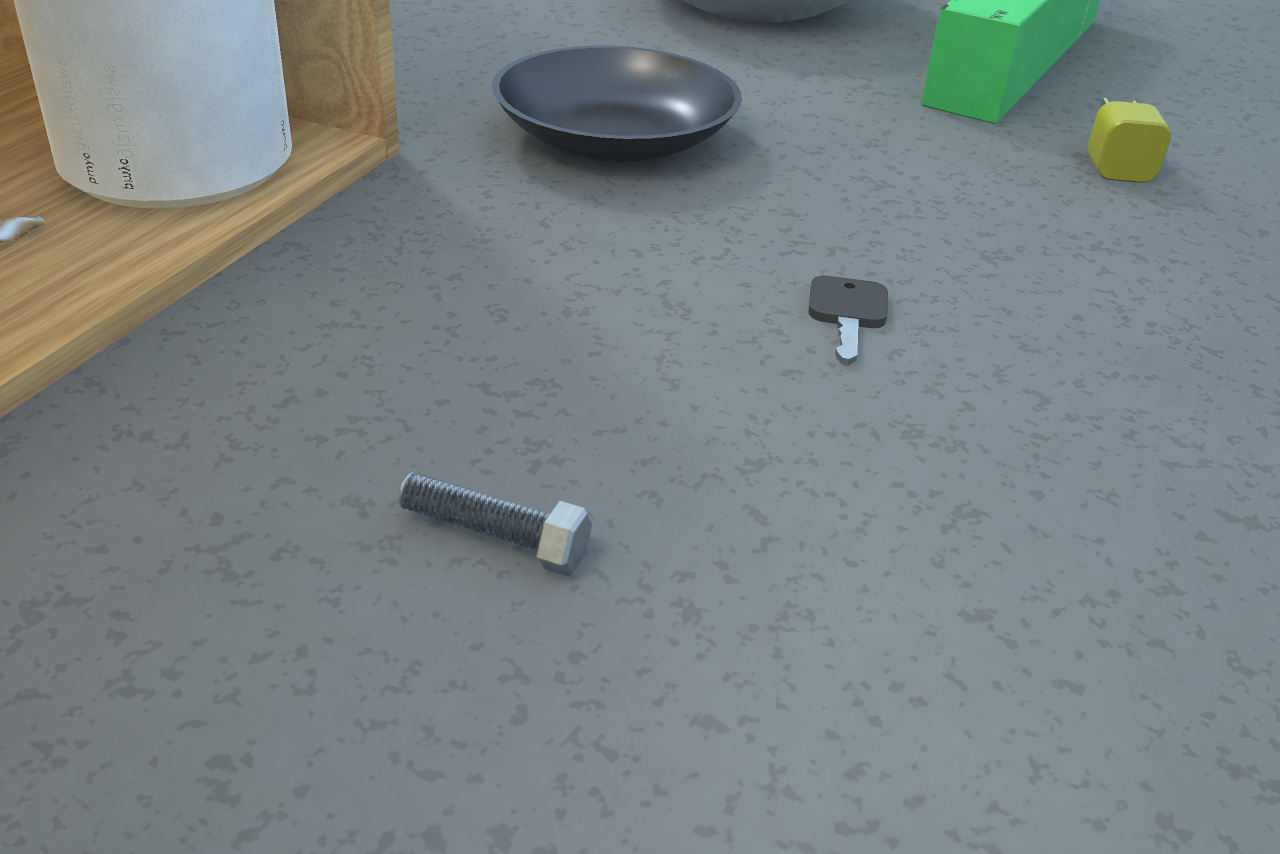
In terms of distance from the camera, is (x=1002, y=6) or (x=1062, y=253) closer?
(x=1062, y=253)

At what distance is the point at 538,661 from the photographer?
0.28 meters

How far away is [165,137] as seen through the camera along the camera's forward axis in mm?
408

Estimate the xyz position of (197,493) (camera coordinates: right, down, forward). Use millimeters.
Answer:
(-117, 18, 320)

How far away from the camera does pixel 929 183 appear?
0.50 metres

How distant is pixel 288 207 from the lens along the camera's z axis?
44.0 cm

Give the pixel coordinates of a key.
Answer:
(848, 309)

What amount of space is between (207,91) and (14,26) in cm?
19.3

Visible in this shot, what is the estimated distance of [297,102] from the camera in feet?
1.62

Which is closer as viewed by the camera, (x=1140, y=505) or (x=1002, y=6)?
(x=1140, y=505)

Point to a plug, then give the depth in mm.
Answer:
(1128, 141), 504 mm

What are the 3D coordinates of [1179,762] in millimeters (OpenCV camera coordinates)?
(119, 74, 265)

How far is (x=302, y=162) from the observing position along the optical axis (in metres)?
0.47

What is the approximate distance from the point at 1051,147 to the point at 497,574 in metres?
0.36

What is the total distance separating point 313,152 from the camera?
0.47m

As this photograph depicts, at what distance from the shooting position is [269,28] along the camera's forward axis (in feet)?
1.39

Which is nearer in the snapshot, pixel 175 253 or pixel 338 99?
pixel 175 253

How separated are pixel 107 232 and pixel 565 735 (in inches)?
10.28

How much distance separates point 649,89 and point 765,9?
12.3 cm
